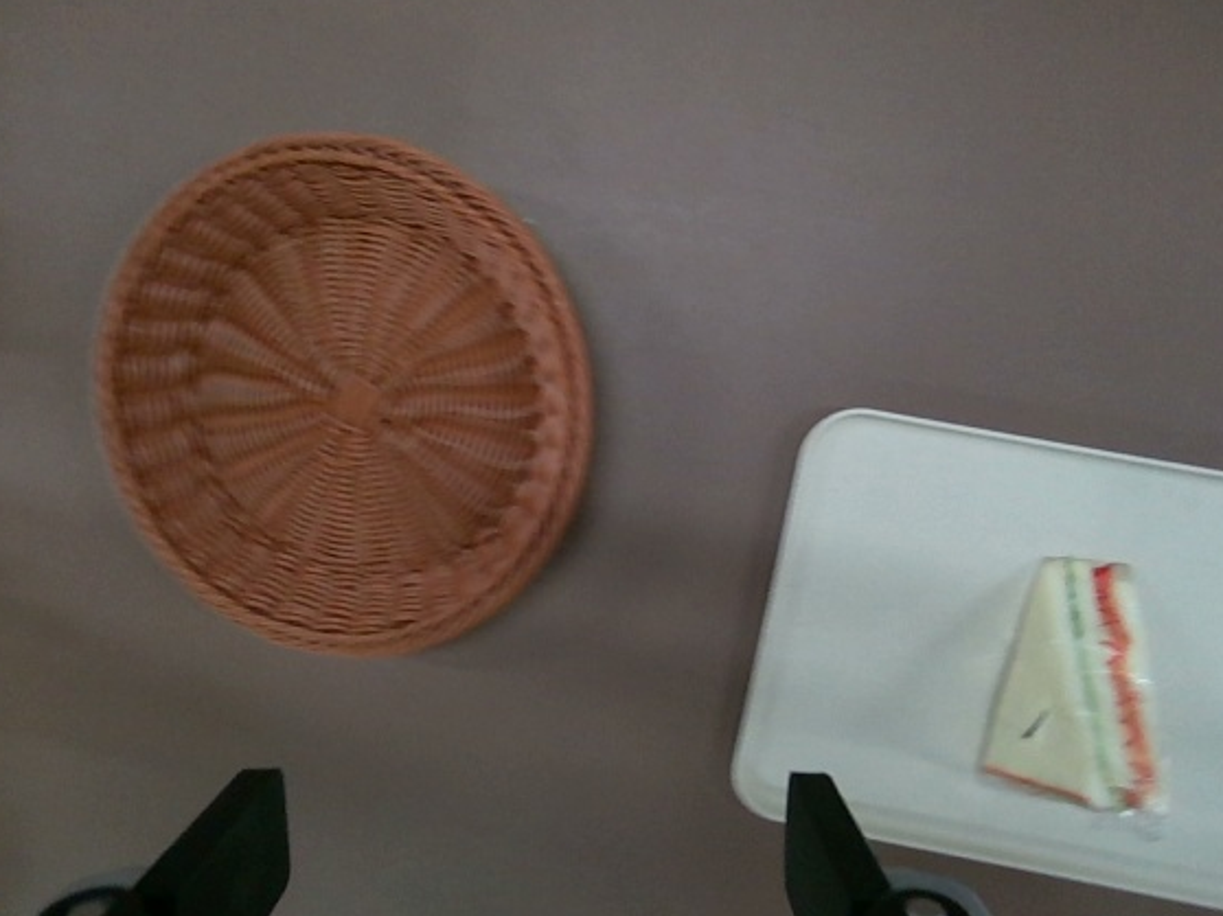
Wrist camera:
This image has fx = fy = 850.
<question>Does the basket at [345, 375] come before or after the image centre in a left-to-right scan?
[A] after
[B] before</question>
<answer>[B] before</answer>
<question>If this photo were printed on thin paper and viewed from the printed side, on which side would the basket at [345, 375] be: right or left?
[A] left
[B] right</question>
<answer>[A] left</answer>
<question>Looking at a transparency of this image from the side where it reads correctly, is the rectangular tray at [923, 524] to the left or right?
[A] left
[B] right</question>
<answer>[B] right</answer>
